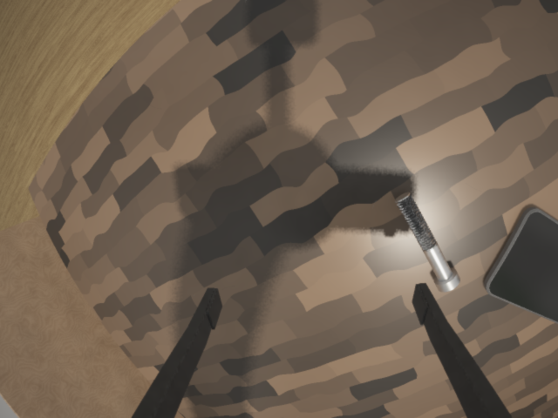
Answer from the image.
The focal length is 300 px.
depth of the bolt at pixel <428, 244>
Somewhere near 180 mm.

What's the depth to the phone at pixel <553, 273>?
163 mm from the camera.

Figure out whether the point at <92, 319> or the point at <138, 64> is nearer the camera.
The point at <138, 64> is closer.

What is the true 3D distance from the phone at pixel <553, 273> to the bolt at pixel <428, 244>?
121 mm or so.

